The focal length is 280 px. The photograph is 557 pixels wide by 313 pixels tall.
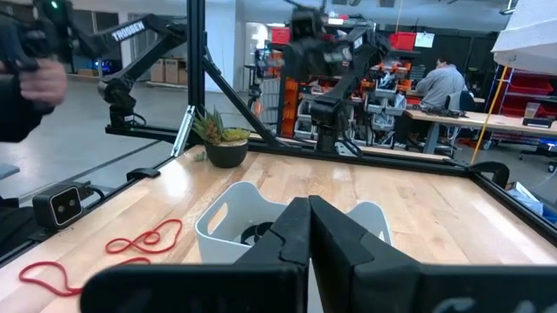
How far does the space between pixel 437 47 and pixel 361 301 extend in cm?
435.8

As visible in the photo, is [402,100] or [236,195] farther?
[402,100]

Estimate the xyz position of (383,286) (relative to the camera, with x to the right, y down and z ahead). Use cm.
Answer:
(1.6, 2.0, 4.3)

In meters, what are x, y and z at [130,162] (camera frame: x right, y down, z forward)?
(-1.400, 0.054, 2.674)

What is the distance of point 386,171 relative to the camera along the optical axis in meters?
0.704

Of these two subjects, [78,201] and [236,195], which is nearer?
[236,195]

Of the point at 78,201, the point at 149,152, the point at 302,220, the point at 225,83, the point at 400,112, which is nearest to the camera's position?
the point at 302,220

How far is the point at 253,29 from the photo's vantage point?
4536 mm

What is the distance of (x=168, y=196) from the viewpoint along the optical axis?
494 mm

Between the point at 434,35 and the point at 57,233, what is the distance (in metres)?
4.311

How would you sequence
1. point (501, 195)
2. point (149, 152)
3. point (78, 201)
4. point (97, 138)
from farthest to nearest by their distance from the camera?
point (97, 138)
point (149, 152)
point (501, 195)
point (78, 201)

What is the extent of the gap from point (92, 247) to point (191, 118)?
1.428 ft

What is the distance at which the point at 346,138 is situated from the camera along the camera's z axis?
0.756 metres

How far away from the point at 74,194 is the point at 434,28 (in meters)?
4.359

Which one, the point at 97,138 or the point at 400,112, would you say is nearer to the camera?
the point at 400,112

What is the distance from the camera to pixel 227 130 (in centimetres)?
64.9

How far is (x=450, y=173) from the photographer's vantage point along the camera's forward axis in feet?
2.329

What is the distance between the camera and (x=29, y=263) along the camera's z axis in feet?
1.054

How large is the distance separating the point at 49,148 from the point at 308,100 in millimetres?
2615

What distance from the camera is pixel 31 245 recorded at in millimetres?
351

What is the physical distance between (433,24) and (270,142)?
402.3 cm

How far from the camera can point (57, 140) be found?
9.984 feet

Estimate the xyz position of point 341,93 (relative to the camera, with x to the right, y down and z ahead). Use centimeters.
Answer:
(15.3, -15.2, 69.1)
